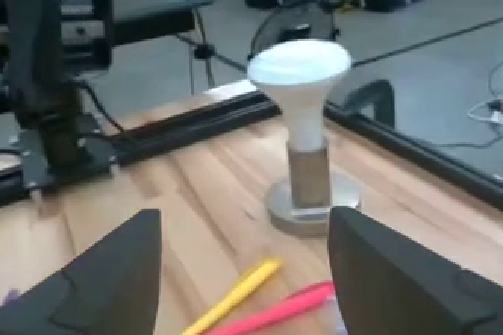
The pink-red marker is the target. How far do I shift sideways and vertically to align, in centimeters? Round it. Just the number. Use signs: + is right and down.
[8, 20]

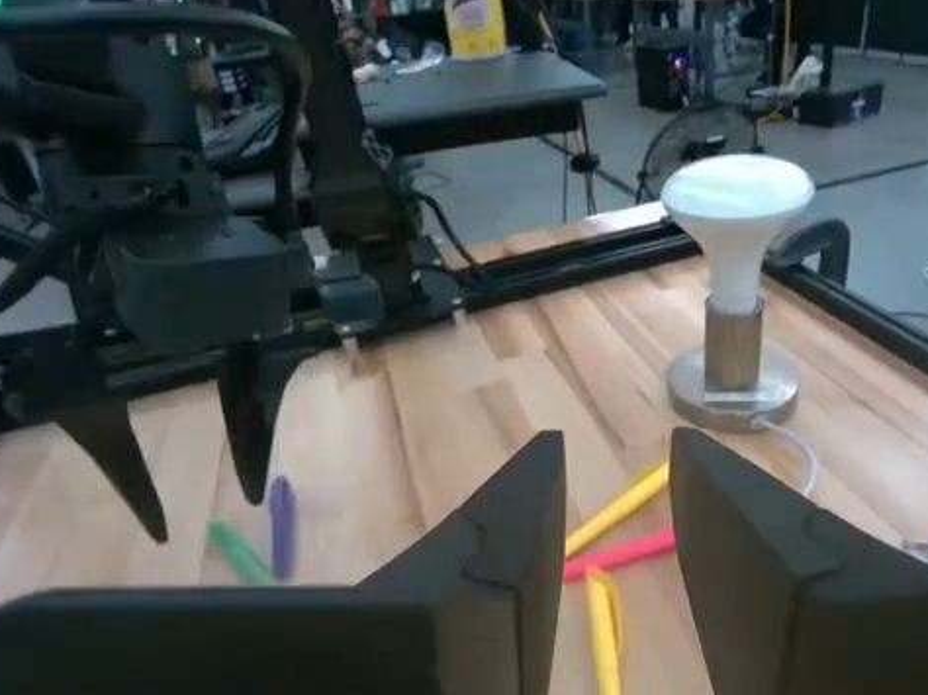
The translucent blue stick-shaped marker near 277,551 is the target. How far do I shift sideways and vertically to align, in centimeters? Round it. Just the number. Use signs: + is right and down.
[-19, 20]

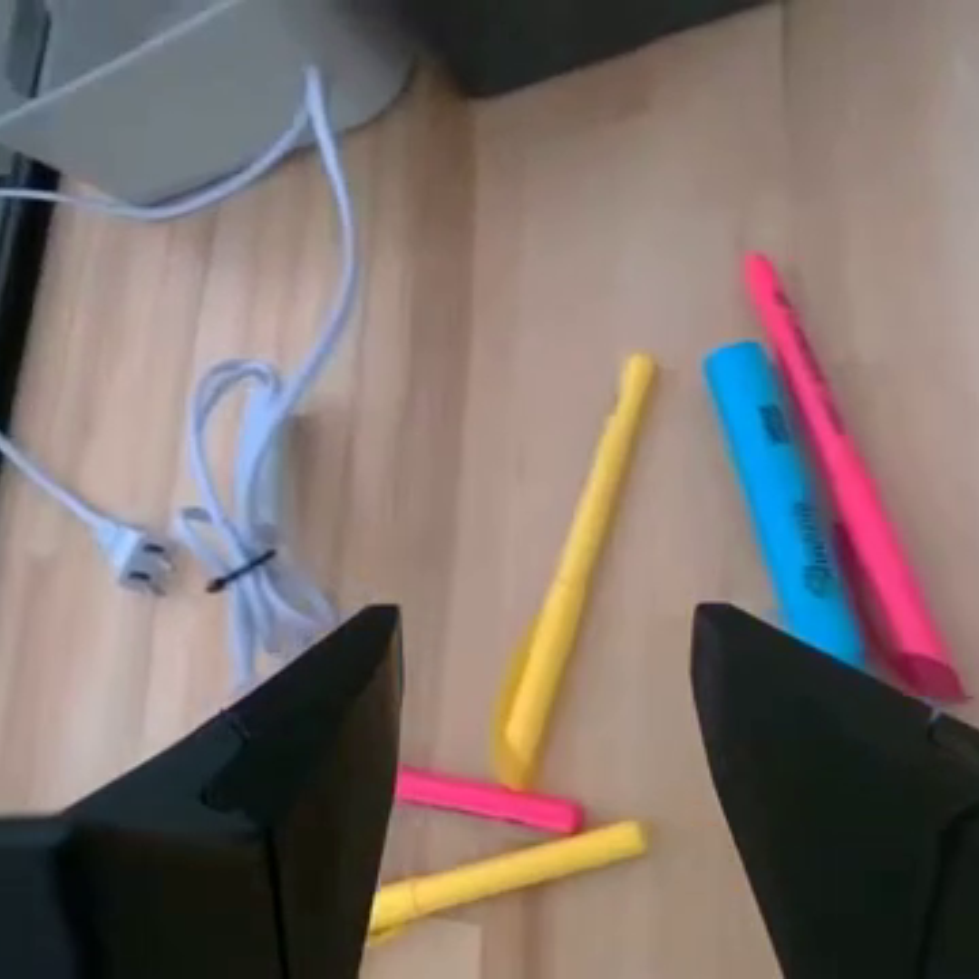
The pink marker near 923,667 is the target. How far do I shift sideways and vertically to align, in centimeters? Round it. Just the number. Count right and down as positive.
[10, 6]

